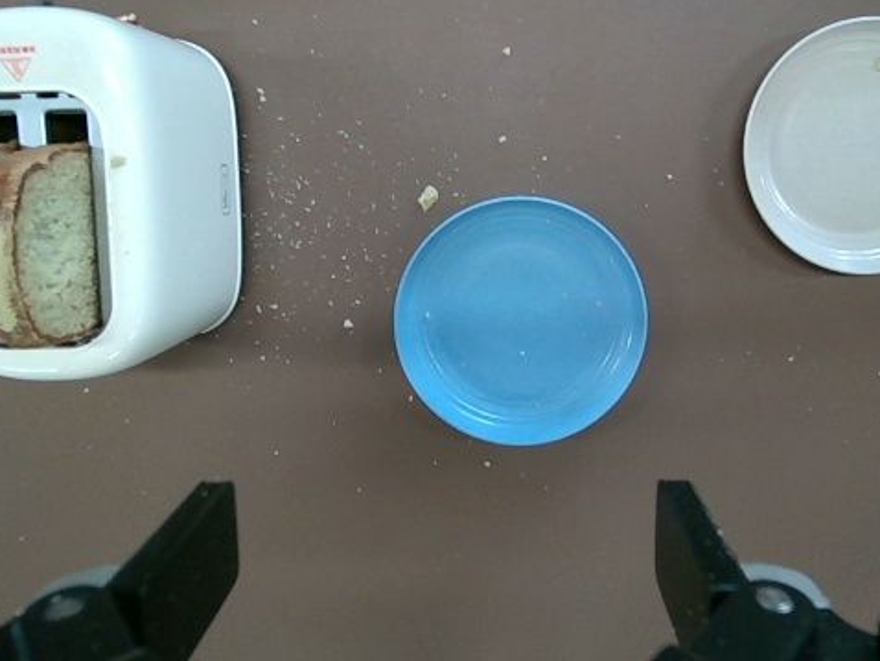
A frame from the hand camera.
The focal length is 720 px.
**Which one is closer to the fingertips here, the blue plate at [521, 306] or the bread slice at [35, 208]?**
Weighing the blue plate against the bread slice at [35, 208], the one closer to the hand is the bread slice.

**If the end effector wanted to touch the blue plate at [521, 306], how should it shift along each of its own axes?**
Using the gripper's own axes, the move from the fingertips to the blue plate at [521, 306] is 3.2 cm right, 3.8 cm down and 41.1 cm forward.

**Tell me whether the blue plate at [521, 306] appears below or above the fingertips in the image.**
The blue plate at [521, 306] appears above the fingertips in the image.

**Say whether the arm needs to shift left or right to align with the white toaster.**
With respect to the fingers, the white toaster is located on the left.

